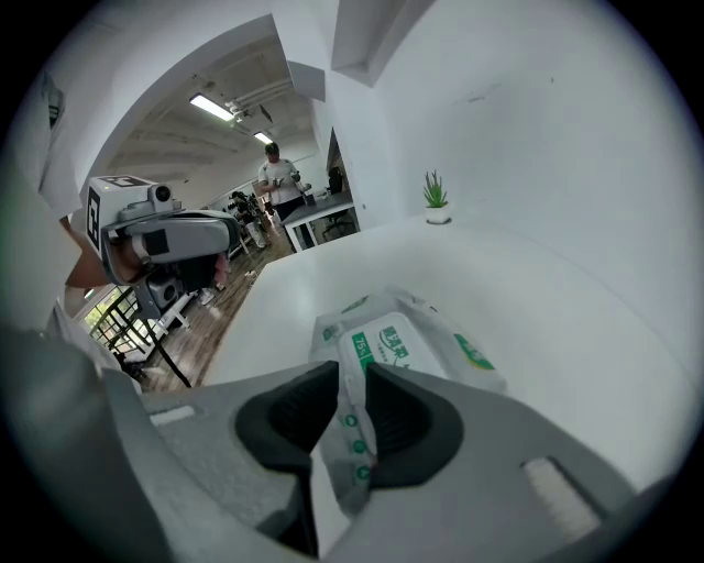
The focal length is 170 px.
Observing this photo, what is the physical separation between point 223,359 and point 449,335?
31.4cm

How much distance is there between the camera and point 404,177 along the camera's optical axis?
0.677 meters

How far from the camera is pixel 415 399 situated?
0.062 m

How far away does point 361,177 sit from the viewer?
0.776m

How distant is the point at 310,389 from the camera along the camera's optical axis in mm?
75

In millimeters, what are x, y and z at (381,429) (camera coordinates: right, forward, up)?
(17, 78, -89)

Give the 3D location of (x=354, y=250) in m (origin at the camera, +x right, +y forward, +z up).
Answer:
(0.006, 0.392, 0.073)

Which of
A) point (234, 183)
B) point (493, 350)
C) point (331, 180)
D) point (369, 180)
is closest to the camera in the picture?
point (493, 350)

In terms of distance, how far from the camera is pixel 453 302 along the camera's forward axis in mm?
189

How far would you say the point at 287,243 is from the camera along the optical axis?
12.578 ft

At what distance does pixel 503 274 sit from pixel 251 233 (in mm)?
4809

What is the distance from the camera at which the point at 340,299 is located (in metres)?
0.259

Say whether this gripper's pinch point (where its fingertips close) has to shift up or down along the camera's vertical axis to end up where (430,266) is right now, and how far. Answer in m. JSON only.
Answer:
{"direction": "up", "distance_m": 0.076}

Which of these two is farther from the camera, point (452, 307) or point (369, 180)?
point (369, 180)

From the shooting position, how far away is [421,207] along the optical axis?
631 mm

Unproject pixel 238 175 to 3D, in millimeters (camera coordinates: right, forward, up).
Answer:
(-3734, 4247, 3451)

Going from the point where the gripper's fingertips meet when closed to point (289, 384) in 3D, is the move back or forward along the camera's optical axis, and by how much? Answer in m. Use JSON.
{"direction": "back", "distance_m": 0.040}

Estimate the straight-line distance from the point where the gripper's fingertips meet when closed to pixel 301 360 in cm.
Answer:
10.5

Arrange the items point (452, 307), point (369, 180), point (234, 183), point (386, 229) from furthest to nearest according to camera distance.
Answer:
point (234, 183)
point (369, 180)
point (386, 229)
point (452, 307)

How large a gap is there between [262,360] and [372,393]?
177 millimetres

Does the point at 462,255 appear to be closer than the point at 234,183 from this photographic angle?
Yes

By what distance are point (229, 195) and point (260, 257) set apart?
310.1 centimetres

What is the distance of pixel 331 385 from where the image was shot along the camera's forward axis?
0.092 meters

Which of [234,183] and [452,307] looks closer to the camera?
[452,307]

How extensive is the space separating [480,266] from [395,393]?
24.8 centimetres

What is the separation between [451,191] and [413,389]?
55.0 cm

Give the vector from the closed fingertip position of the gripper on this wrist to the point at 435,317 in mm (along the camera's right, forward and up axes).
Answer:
(81, 31, 20)
